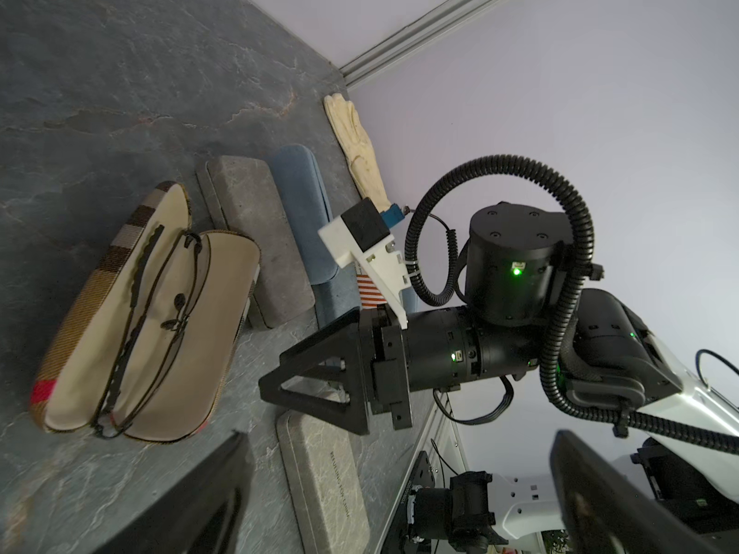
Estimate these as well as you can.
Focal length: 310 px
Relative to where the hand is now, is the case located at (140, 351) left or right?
left
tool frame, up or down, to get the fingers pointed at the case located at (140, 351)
down
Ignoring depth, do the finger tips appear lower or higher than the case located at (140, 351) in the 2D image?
lower
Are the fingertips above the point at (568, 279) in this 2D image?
no
